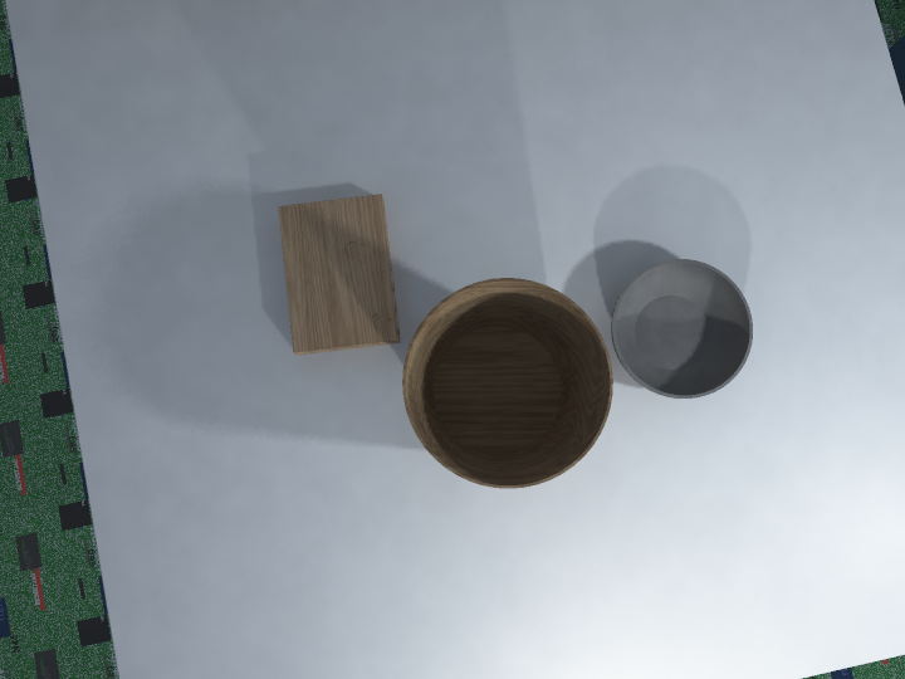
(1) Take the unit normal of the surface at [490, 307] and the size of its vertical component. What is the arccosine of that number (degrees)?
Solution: 82
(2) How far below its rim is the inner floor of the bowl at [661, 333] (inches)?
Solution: 1.8
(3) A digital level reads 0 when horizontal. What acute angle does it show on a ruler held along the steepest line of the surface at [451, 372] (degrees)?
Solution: 0
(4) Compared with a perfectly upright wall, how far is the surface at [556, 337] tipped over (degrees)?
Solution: 8
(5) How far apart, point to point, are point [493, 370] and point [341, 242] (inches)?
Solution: 10.0
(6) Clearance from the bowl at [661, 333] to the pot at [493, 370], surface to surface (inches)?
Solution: 2.4
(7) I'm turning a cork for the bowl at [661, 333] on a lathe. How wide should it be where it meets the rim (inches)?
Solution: 6.6
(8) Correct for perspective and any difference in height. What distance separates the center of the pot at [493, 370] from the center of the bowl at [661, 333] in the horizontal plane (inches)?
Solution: 9.4
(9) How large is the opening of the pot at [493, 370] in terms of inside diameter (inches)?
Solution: 8.5
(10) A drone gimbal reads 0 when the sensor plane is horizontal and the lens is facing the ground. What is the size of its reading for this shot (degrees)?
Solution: 6
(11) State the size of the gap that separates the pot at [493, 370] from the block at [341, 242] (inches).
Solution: 2.0
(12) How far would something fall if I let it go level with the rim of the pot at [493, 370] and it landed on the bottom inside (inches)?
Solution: 7.5
